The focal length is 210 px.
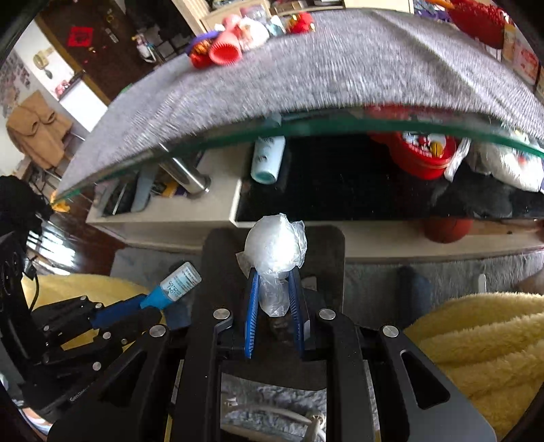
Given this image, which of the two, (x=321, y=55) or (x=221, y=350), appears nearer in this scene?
(x=221, y=350)

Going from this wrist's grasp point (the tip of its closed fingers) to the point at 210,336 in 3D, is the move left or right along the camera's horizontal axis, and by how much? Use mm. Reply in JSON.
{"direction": "left", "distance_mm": 23}

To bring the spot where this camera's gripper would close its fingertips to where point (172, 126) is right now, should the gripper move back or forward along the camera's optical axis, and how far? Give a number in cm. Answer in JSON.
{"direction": "forward", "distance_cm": 2.8}

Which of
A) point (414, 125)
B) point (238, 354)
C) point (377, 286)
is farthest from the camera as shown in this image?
point (377, 286)

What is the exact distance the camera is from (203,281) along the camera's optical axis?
26.4 cm

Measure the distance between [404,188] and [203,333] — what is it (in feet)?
0.955

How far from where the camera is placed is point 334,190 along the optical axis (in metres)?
0.280

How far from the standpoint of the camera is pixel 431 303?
32.8 centimetres

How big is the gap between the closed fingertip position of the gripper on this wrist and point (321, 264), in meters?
0.111

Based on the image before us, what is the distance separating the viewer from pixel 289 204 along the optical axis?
0.957 ft

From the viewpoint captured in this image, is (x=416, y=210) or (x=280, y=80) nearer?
(x=280, y=80)

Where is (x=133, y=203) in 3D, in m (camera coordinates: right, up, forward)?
(-0.299, 0.044, 0.380)

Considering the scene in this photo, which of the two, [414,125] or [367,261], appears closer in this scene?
[414,125]

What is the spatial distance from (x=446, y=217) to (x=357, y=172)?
14.9 cm

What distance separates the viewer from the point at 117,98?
480 millimetres

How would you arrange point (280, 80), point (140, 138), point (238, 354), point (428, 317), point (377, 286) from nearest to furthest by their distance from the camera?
point (238, 354) → point (280, 80) → point (140, 138) → point (428, 317) → point (377, 286)

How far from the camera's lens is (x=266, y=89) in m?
0.135

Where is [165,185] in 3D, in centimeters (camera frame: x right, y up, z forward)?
(-21.1, 7.7, 37.3)

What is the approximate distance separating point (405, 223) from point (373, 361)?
36.5cm

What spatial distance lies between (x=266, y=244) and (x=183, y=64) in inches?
15.93

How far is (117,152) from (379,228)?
17.46 inches

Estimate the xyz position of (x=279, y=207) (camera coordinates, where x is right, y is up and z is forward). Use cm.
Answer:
(1.2, 2.3, 29.5)

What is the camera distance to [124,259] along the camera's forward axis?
0.666 metres

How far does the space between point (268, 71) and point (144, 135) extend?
13.9 centimetres

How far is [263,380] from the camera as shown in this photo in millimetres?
190

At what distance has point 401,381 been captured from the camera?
0.040m

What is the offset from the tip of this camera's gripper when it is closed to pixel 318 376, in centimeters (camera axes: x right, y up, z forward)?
(4.8, -12.4, 4.4)
